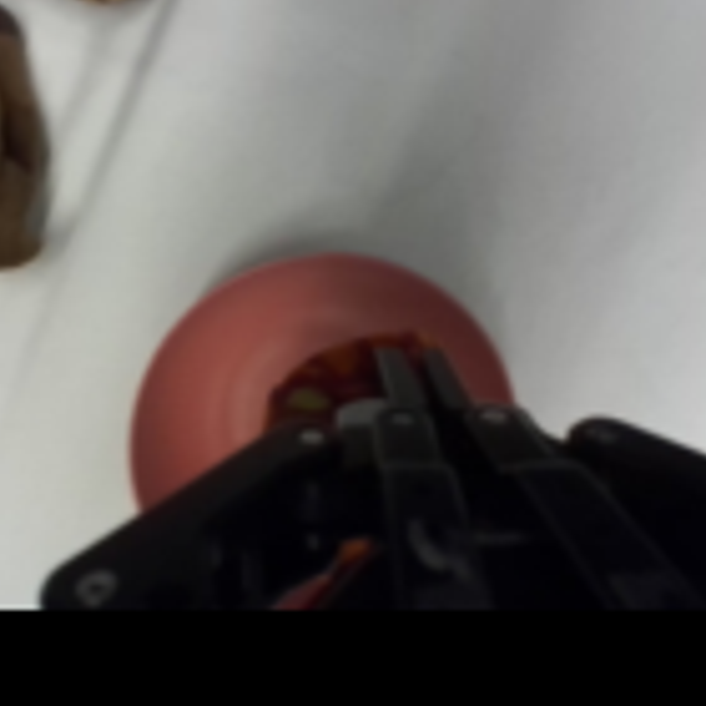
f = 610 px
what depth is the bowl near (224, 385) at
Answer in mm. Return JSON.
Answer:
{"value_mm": 313}
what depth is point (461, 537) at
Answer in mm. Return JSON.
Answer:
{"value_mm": 88}
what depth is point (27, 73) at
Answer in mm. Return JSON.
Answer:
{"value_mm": 276}
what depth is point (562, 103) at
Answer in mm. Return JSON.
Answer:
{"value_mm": 314}
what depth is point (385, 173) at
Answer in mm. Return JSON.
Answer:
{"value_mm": 311}
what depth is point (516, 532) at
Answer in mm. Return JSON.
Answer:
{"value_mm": 101}
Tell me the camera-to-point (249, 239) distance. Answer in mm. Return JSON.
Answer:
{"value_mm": 310}
